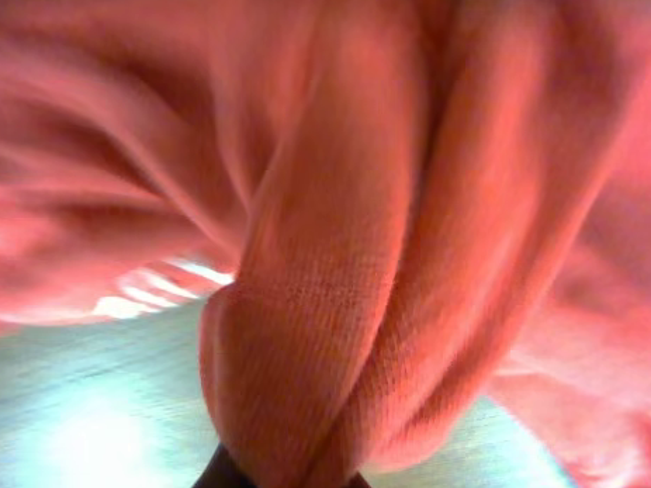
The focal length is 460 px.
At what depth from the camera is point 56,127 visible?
0.158 metres

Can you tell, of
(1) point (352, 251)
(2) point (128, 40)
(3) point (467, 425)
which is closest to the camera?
(1) point (352, 251)

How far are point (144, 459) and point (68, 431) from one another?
0.131 ft

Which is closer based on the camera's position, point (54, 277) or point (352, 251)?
point (352, 251)

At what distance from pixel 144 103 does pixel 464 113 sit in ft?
0.362

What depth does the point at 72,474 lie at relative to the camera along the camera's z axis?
0.225m

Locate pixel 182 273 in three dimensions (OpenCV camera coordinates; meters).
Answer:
(-0.057, 0.012, 0.179)

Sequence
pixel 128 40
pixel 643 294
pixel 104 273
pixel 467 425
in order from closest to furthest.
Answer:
1. pixel 128 40
2. pixel 104 273
3. pixel 643 294
4. pixel 467 425

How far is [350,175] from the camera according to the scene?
11.8 cm

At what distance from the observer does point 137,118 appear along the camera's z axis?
6.27 inches

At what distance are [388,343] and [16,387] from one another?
0.193m

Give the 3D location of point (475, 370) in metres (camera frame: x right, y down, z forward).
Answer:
(0.051, 0.043, 0.159)

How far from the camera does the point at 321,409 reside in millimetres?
83

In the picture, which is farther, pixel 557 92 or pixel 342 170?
pixel 557 92

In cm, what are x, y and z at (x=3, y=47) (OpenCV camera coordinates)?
(-10.9, -6.7, 14.5)

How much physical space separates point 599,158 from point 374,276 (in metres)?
0.127

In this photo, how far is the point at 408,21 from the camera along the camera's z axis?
0.496 feet

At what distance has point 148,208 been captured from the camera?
0.564 ft

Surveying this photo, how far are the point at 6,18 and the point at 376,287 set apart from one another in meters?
0.152

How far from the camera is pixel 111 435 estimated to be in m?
0.217

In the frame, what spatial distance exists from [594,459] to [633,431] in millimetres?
23

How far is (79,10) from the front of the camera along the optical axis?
0.146m

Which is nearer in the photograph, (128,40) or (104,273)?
(128,40)
